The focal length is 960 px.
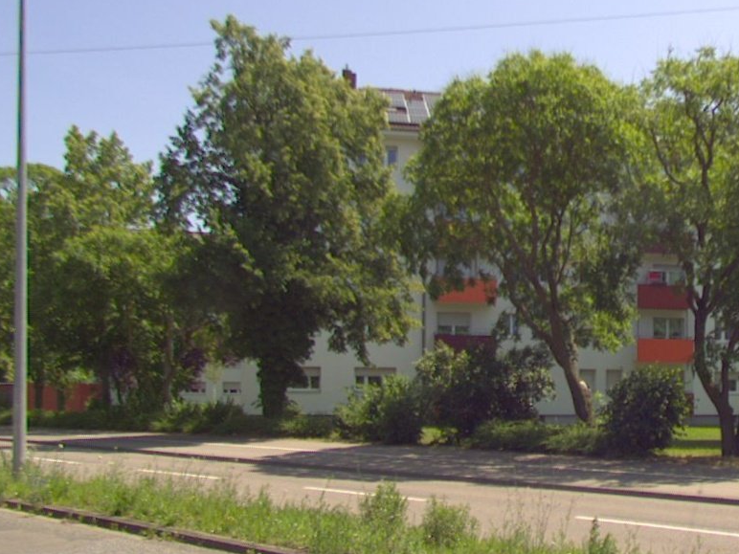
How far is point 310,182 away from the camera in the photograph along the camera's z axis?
102 ft

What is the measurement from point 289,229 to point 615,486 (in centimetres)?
2093

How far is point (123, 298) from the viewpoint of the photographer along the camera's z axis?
47.6 metres

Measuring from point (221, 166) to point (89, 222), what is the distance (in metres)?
9.23

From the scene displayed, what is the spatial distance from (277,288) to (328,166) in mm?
4126

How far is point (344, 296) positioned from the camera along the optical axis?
109 feet

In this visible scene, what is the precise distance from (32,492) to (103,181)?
1253 inches

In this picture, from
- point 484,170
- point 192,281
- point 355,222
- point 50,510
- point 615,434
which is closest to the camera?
point 50,510

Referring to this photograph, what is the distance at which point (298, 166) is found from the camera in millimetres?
31098

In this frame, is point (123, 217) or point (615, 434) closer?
point (615, 434)

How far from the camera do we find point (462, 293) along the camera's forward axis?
47.0 m

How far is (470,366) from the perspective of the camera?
2735 centimetres

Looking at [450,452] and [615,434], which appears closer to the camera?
[450,452]

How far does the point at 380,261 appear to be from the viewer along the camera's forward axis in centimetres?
3396

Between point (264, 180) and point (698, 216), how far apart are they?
16.2 meters

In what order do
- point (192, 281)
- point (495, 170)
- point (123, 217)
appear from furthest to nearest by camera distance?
point (123, 217)
point (192, 281)
point (495, 170)

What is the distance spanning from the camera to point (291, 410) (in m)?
32.0

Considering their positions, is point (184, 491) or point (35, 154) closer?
point (184, 491)

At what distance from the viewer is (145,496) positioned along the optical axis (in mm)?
10644

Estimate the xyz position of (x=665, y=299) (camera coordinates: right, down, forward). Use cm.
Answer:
(1509, 97, 4721)

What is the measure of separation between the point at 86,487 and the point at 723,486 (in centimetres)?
834

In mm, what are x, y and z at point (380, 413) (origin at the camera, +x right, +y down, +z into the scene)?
(378, 3956, 28628)

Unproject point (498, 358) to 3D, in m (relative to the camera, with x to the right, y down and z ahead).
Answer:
(3.67, 2.22, 26.96)
